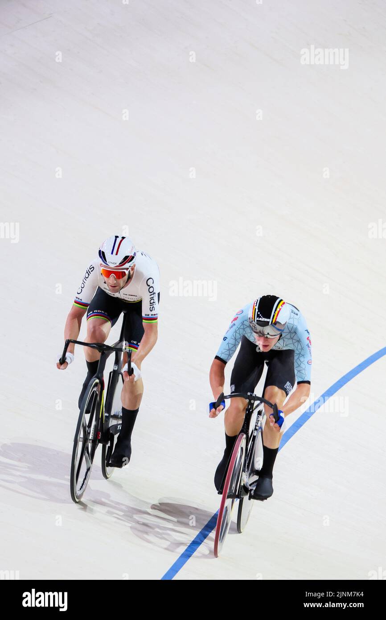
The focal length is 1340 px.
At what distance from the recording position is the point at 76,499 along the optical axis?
687cm

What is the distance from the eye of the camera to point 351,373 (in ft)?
31.8

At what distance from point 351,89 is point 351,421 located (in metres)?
7.41

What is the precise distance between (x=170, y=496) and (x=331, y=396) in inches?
84.1

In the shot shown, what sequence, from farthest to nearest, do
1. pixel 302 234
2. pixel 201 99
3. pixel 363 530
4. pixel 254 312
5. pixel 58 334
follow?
pixel 201 99
pixel 302 234
pixel 58 334
pixel 363 530
pixel 254 312

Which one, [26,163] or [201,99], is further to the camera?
[201,99]

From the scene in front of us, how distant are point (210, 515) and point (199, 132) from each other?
23.8ft

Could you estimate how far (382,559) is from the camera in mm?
7145

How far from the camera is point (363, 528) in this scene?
7.53 meters

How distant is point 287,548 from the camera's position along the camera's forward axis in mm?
7078

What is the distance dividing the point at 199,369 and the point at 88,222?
2.62 metres

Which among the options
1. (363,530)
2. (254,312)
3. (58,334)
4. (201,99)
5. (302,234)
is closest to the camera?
(254,312)

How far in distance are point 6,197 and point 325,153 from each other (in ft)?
12.8

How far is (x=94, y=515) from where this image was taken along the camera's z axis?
22.6ft

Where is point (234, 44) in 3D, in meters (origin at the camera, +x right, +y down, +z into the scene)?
(0.48, -3.11, 15.77)

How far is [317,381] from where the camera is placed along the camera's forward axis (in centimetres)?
954

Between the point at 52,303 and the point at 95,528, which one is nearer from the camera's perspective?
the point at 95,528

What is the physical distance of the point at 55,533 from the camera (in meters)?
6.55

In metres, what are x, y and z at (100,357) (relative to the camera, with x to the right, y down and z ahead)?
(-0.49, 0.25, 7.05)

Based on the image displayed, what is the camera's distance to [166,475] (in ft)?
25.5

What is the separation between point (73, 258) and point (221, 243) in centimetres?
148

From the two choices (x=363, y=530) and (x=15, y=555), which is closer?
(x=15, y=555)

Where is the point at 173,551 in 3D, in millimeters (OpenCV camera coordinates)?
(-96, 1200, 6672)
